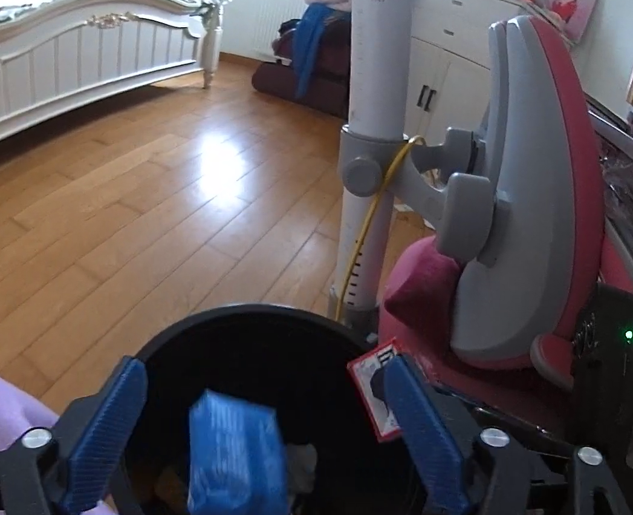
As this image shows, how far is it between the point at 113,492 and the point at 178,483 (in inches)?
8.77

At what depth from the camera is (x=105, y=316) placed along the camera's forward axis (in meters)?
0.77

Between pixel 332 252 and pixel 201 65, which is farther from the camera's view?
pixel 201 65

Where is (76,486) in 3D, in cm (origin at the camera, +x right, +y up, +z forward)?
(-5.0, -5.0, 5.7)

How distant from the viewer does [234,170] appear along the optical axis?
4.757ft

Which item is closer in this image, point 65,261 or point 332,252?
point 65,261

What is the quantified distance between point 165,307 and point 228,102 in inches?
65.09

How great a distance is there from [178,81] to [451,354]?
2.58m

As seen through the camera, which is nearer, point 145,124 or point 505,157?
point 505,157

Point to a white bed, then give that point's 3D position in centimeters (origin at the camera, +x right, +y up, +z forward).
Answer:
(65, 52), at (-101.7, 89.1, 114.3)

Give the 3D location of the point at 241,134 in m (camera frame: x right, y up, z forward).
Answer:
(-0.360, 0.617, 1.767)

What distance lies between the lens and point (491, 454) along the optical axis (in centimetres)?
7.0

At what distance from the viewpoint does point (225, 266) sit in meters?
1.02

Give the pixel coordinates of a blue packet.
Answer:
(237, 461)

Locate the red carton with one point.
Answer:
(371, 403)

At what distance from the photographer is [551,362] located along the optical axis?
0.27m

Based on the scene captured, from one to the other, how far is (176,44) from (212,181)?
1.14 metres

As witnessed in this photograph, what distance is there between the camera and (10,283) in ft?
2.42

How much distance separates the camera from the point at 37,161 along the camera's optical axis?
1.19m

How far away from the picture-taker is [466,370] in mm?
417
